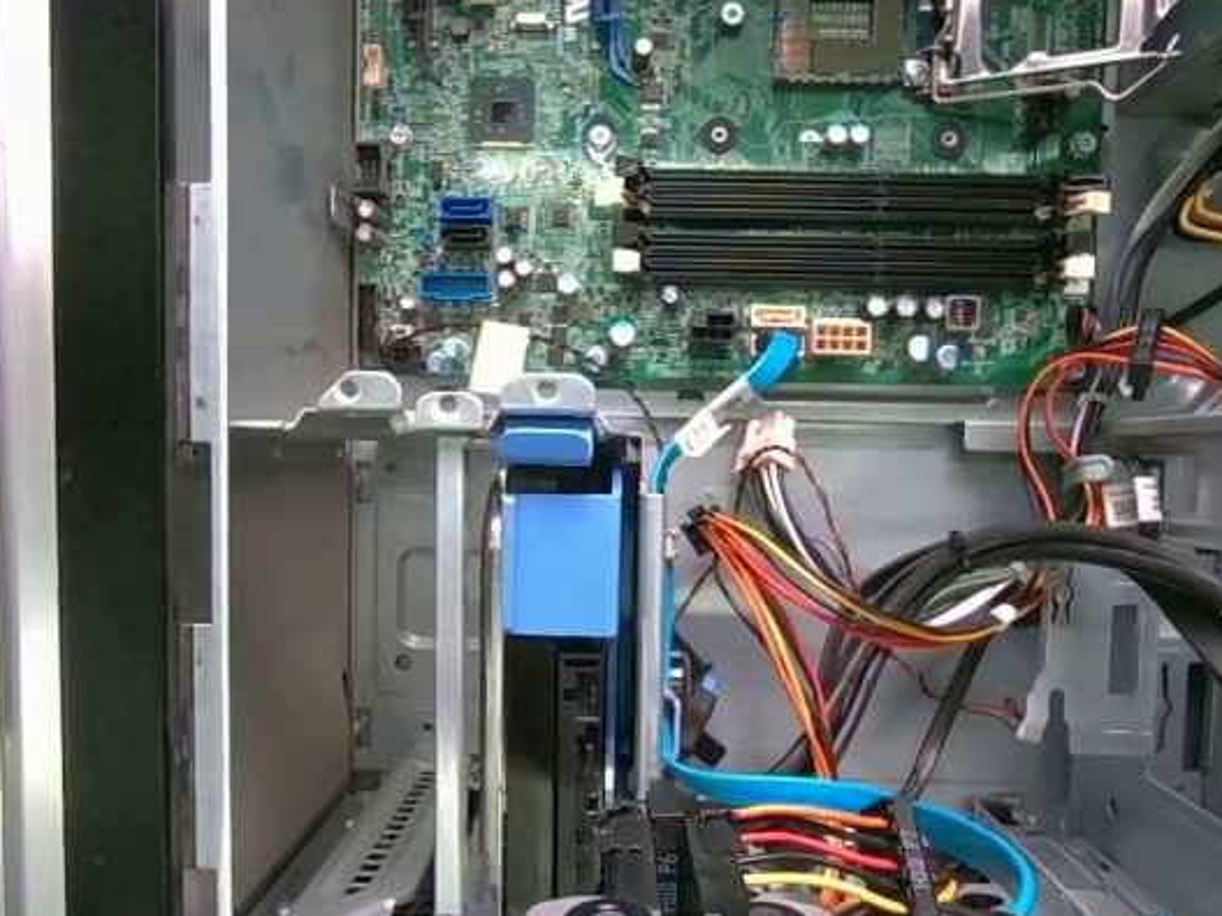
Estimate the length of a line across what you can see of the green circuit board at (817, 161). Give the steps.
Physical size ≈ 23.4 cm
Edges: (388, 161), (1100, 161)
Size in pixels = 1100 - 388 = 712 px
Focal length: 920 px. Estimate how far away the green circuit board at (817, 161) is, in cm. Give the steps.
Depth = focal length · physical size / size in pixels = 920 · 23.4 / 712 = 30.2 cm
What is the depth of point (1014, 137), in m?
0.299
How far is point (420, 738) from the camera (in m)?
0.329
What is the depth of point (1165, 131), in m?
0.307
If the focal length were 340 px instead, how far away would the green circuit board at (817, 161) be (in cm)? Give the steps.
Depth = focal length · physical size / size in pixels = 340 · 23.4 / 712 = 11.2 cm
